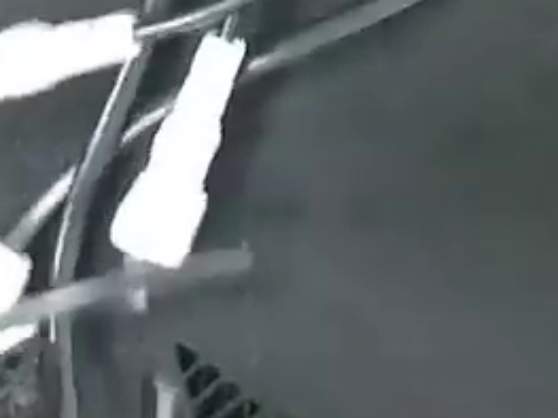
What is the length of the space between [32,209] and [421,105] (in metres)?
0.082

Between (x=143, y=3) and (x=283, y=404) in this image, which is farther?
(x=283, y=404)

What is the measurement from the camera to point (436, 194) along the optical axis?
21.0cm

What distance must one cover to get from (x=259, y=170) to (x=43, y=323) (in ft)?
0.183

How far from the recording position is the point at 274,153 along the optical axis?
0.663ft

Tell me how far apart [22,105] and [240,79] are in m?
0.045

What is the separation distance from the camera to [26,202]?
0.651 ft

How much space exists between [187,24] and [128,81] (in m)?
0.017

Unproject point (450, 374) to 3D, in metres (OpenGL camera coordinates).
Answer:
(0.038, -0.037, -0.224)

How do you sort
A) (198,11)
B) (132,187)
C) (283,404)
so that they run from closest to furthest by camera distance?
(198,11), (132,187), (283,404)

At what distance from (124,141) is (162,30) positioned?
0.087 ft

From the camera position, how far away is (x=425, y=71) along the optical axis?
201mm

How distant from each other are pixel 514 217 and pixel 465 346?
3.1 cm

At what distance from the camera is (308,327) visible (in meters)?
0.215

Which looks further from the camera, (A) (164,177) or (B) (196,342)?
(B) (196,342)

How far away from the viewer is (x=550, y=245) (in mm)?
217

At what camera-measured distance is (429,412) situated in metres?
0.226

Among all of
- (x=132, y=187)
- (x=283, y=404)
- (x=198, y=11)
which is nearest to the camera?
(x=198, y=11)

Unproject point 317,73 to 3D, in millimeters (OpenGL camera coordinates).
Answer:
(7, 27, -198)

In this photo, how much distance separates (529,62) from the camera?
0.667 ft

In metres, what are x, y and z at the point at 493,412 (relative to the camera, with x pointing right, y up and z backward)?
(0.048, -0.046, -0.228)

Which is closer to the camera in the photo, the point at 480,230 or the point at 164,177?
the point at 164,177

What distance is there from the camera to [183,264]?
205mm
